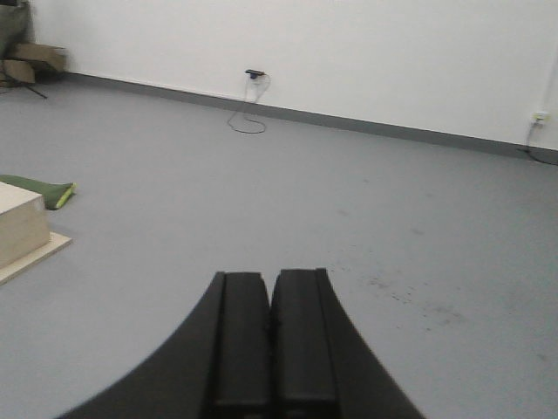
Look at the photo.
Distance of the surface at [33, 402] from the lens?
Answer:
108.8 cm
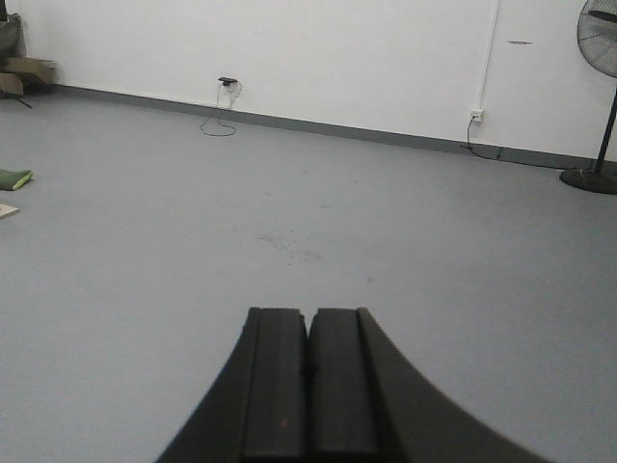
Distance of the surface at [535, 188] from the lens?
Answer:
291.2 cm
